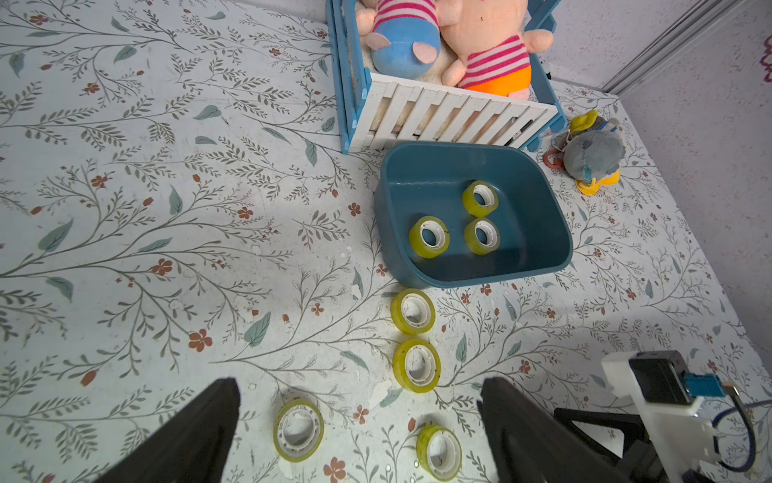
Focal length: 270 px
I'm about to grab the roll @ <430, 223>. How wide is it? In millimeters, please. 48 millimeters
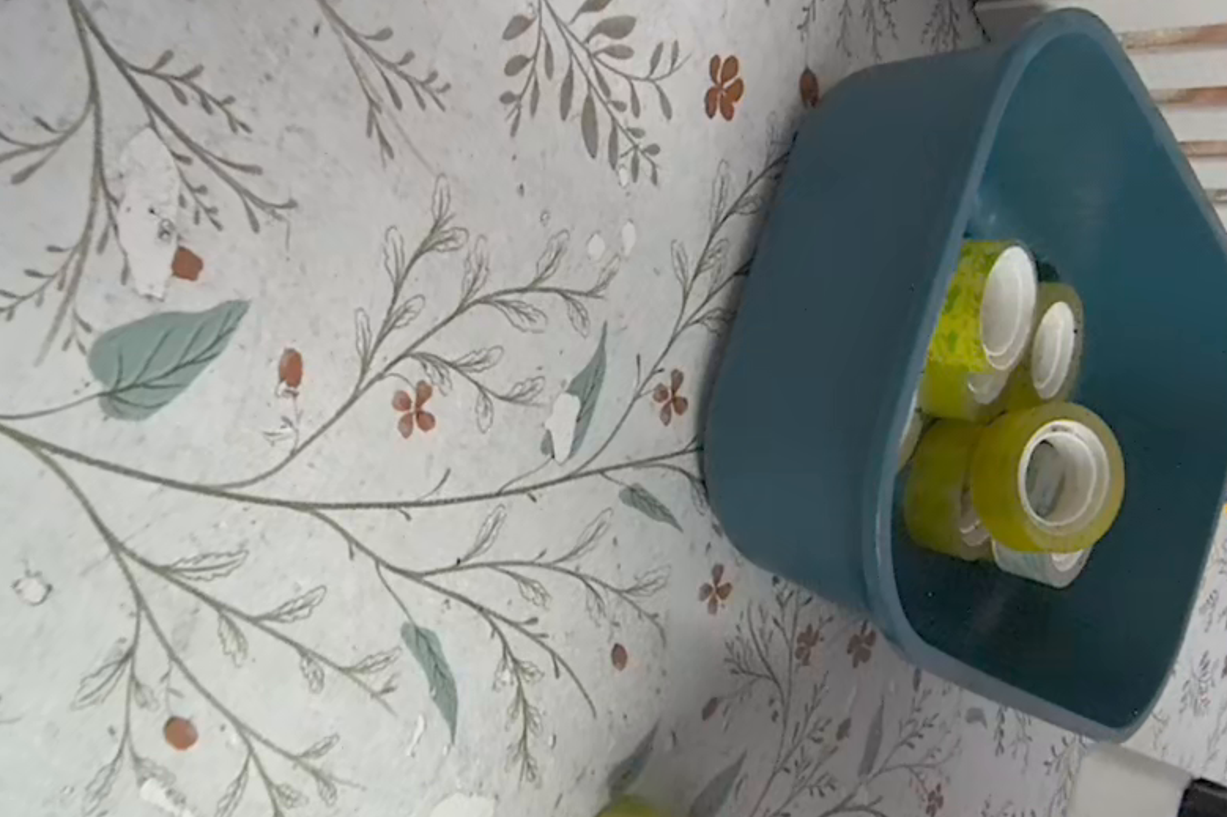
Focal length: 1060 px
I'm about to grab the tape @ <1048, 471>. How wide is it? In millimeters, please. 52 millimeters
